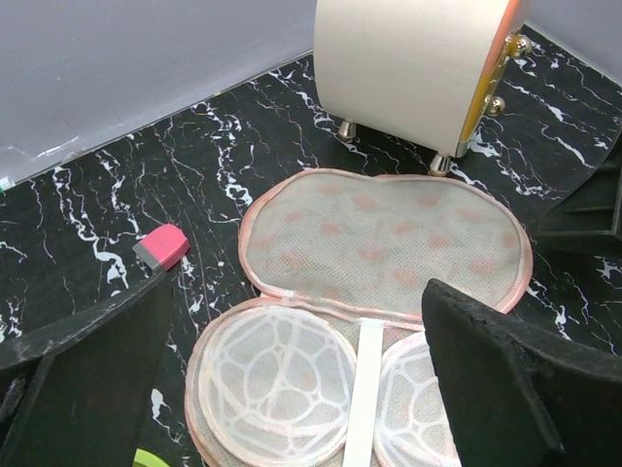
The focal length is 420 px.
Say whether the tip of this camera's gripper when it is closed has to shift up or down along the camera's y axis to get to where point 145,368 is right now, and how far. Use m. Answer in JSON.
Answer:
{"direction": "down", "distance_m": 0.020}

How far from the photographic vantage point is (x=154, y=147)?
0.565 m

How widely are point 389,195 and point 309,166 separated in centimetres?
10.9

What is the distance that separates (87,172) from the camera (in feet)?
1.792

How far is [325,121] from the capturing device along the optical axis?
0.577 metres

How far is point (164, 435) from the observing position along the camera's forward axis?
380 millimetres

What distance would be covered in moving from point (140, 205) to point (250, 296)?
190 millimetres

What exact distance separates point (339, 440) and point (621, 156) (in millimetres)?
341

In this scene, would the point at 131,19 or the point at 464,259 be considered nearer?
the point at 464,259

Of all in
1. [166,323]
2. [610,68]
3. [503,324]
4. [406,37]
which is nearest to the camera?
[503,324]

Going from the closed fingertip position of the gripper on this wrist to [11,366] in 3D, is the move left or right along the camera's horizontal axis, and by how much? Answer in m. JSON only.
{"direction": "left", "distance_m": 0.046}

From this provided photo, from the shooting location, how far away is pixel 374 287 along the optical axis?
438mm

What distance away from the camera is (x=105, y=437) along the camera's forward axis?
99 mm

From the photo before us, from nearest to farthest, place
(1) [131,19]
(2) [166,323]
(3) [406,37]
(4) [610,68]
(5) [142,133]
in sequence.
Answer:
(2) [166,323], (3) [406,37], (1) [131,19], (5) [142,133], (4) [610,68]

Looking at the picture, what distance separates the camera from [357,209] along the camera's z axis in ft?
1.593

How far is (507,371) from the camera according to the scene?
88 mm

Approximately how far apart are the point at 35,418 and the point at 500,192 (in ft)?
1.710

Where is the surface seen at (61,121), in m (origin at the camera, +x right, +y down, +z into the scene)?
(-0.329, -0.148, 0.544)

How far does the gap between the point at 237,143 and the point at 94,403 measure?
0.497 m

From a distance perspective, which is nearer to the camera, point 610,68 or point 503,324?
point 503,324

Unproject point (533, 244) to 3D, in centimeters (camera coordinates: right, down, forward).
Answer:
(24.6, 1.2, 46.9)

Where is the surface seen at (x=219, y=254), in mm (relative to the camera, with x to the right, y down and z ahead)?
(-104, 24, 476)

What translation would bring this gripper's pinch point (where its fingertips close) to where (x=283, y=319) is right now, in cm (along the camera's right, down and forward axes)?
(-2.1, 6.4, 26.2)

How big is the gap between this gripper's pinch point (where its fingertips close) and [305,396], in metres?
0.270

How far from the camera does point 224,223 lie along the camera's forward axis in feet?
1.633

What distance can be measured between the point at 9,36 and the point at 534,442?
58.4 centimetres
